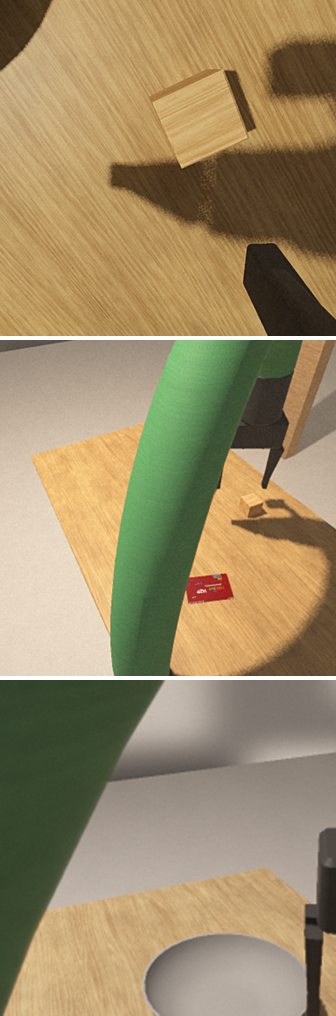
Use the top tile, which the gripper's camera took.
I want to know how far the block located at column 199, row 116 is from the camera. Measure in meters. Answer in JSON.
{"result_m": 0.153}
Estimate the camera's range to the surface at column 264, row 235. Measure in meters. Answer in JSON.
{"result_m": 0.220}
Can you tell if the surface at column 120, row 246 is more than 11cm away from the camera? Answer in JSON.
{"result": true}
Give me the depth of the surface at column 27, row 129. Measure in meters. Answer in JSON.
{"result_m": 0.180}
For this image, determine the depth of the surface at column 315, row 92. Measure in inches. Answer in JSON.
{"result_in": 7.7}
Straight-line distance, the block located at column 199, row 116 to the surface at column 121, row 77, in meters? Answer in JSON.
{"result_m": 0.056}
